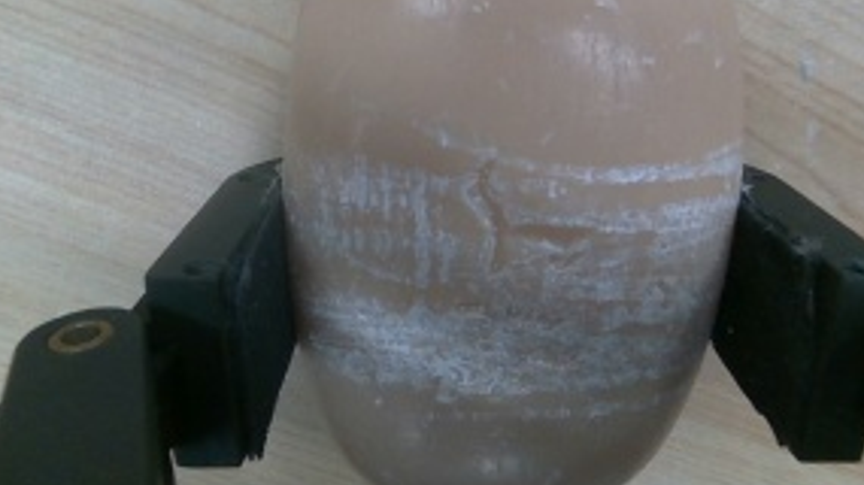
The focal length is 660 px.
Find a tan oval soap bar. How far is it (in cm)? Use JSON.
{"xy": [510, 168], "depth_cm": 6.8}
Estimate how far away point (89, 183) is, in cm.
10.3
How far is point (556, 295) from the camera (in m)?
0.072
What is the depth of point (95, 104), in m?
0.099
